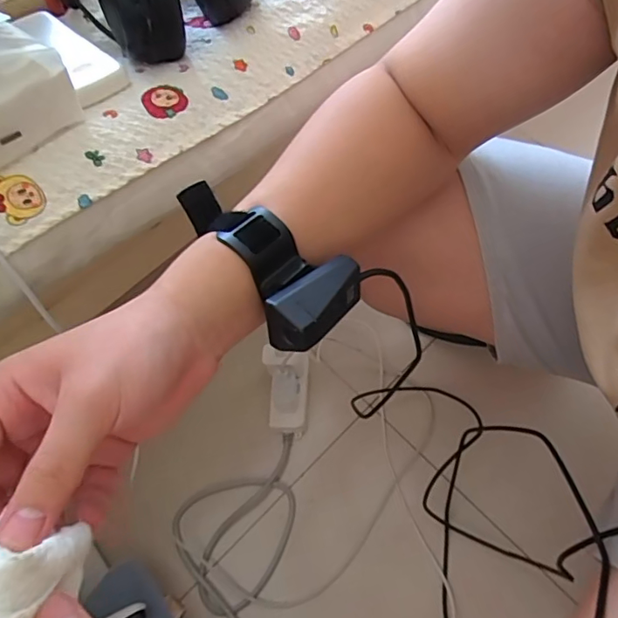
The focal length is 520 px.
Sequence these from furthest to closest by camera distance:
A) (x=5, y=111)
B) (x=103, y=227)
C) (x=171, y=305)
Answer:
(x=103, y=227)
(x=5, y=111)
(x=171, y=305)

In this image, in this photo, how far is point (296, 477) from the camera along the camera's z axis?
76.7 centimetres

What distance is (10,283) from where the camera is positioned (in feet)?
1.261

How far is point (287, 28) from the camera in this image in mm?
464

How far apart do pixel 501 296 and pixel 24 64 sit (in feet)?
1.340

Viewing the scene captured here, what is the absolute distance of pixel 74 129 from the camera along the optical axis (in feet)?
1.304

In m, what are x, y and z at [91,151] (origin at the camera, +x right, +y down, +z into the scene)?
(-0.162, -0.119, 0.393)

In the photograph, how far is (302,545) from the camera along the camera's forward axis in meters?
0.733

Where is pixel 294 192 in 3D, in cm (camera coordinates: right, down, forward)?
(-0.8, -7.5, 32.8)

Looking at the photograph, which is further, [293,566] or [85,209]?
[293,566]

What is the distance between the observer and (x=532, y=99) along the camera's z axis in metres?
0.310

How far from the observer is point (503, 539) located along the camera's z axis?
0.675 metres

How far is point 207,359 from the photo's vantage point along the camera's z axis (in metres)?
0.301

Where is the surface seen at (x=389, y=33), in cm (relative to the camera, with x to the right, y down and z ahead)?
(8.1, -27.4, 49.8)

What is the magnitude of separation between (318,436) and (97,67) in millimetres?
556

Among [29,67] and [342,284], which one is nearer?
[342,284]

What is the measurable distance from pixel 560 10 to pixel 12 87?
0.340 m

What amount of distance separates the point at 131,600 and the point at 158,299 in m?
0.504

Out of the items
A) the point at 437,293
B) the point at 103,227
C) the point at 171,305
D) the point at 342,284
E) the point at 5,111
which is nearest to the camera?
the point at 171,305

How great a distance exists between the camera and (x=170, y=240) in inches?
24.18

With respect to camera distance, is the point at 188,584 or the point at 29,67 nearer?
the point at 29,67

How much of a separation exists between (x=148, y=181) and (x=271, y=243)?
0.157 metres

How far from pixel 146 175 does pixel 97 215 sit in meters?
0.047
